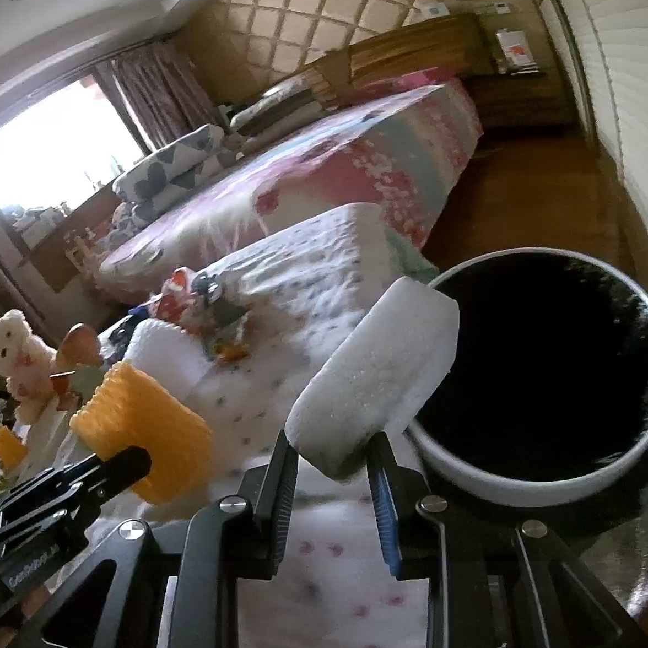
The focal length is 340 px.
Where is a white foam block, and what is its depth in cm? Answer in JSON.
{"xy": [399, 354], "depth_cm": 11.2}
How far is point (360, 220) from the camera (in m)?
0.37
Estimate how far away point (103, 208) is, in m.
2.13
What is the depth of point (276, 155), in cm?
101.0
